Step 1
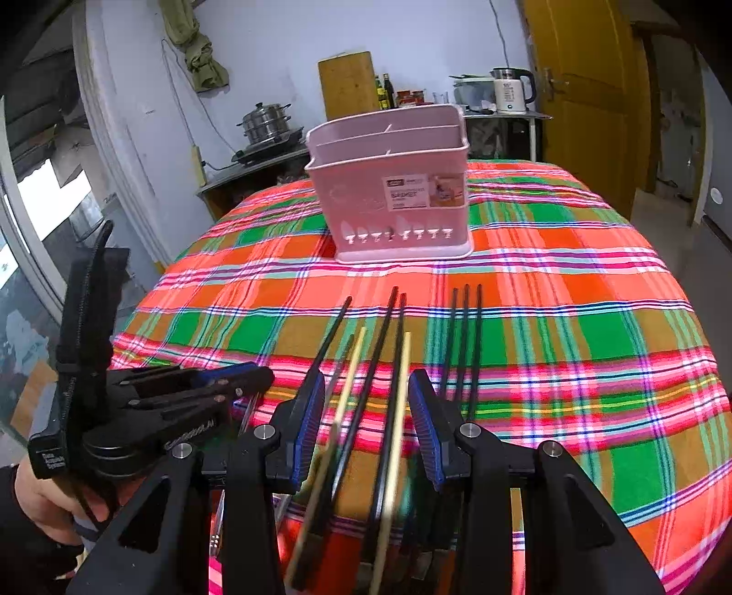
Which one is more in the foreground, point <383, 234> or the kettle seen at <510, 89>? point <383, 234>
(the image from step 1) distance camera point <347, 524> about 120mm
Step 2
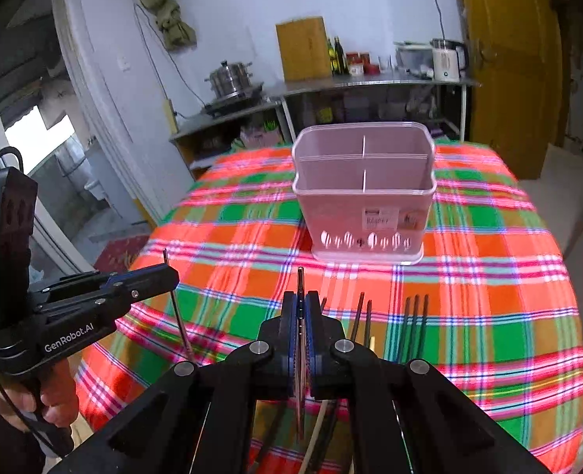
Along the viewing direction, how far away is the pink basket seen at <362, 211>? about 236mm
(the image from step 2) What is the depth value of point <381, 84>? about 970mm
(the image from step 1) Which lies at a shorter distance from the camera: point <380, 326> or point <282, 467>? point <282, 467>
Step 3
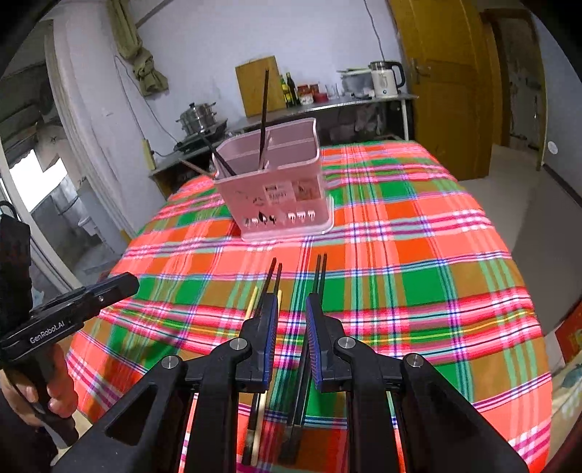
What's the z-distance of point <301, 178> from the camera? about 262mm
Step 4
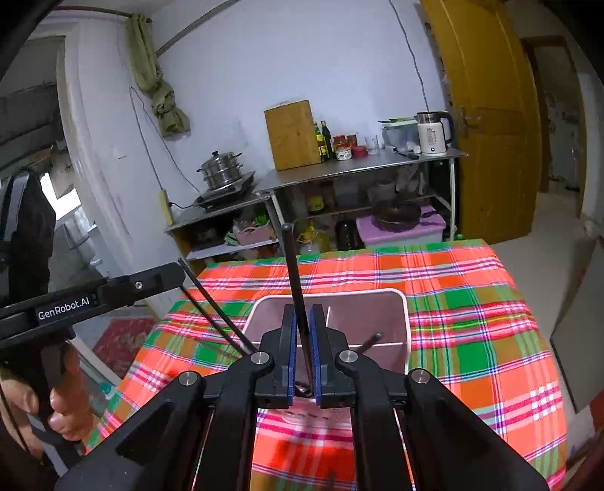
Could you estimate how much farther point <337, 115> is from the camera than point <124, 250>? about 280mm
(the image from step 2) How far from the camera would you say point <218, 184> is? about 536mm
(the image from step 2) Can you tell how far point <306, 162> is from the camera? about 261mm
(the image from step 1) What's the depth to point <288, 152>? about 1160mm
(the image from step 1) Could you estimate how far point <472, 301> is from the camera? about 216mm
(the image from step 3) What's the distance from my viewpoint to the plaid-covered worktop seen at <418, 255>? about 230mm
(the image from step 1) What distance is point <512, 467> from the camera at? about 61mm
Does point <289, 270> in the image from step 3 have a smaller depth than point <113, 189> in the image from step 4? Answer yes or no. yes
